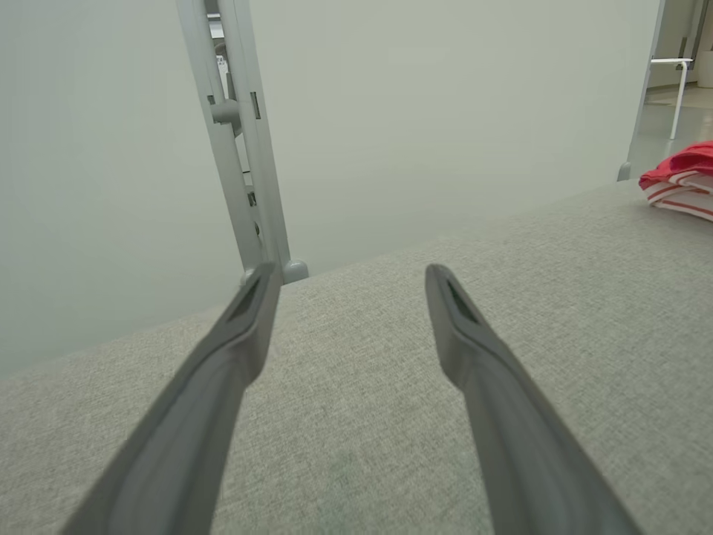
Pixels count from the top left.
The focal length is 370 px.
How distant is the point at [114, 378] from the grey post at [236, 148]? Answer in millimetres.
385 millimetres.

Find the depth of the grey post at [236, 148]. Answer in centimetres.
50.8 centimetres.

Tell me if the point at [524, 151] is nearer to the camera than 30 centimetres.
No.

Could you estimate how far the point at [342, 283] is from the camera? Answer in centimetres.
28.2 centimetres.

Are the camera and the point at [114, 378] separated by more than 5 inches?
Yes.

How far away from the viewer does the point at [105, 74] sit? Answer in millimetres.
406 millimetres.

